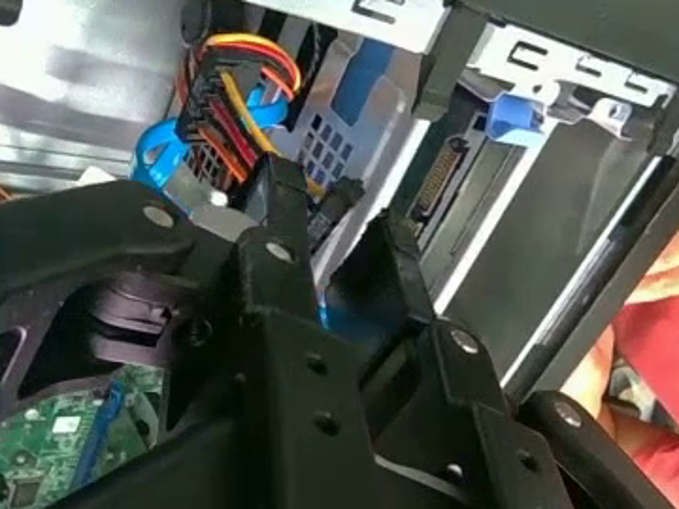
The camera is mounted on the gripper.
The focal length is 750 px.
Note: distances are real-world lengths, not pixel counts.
The distance of the spot at pixel 146,268 from the spot at pixel 574,443 is about 0.07 m.
Relative to the camera, the spot at pixel 674,287 sits at a depth of 0.50 m.
The estimated depth of the spot at pixel 574,443 from the camera is 0.11 m.
The range from the camera to the spot at pixel 442,477 is 0.10 m.
